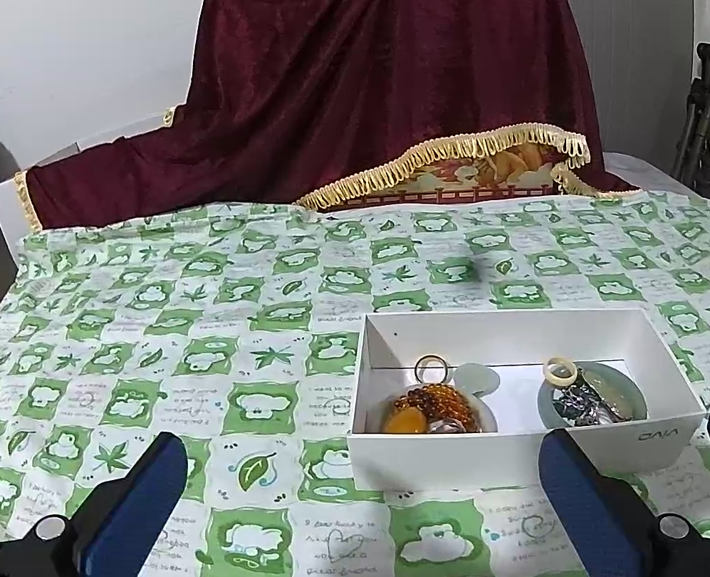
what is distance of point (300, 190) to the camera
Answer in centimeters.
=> 50.3 cm
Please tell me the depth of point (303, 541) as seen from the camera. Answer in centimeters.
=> 18.1 cm
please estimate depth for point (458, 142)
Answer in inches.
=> 18.5 in
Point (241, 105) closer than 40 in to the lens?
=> yes
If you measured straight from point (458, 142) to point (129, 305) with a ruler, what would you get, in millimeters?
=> 389 mm
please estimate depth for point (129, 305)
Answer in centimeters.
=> 37.7 cm
